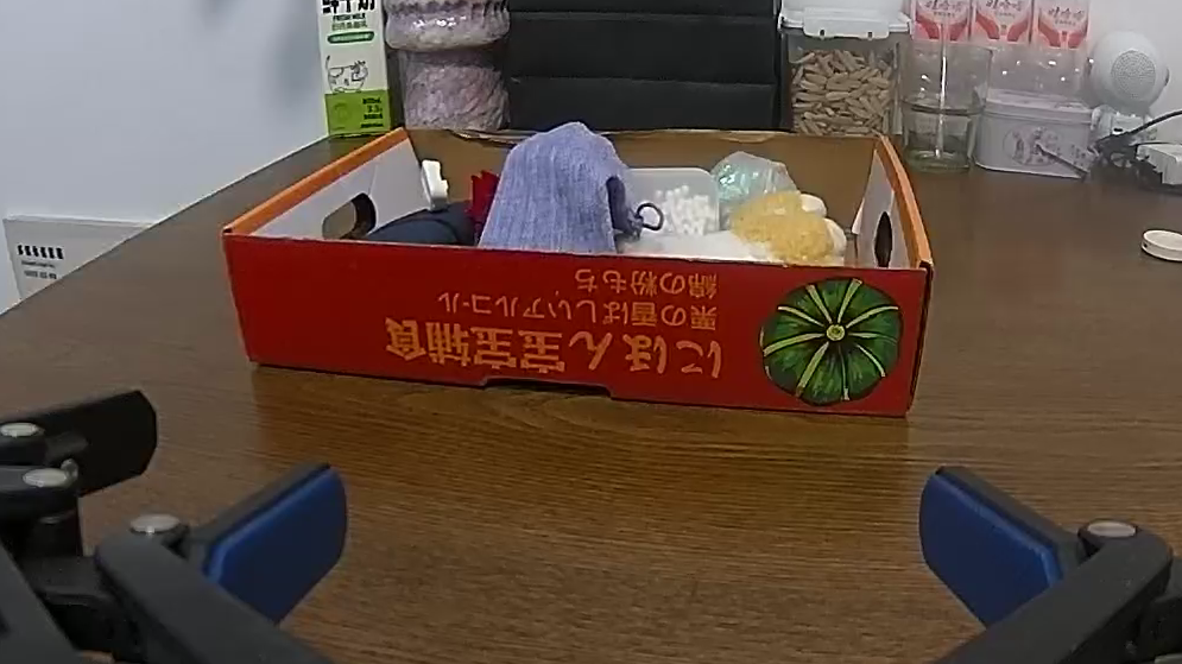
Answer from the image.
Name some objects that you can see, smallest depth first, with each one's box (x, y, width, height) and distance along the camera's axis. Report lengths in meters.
- red cardboard box: [223, 129, 708, 286]; 0.392 m
- blue cloth: [480, 122, 159, 132]; 0.421 m
- clear food container: [782, 8, 126, 127]; 0.758 m

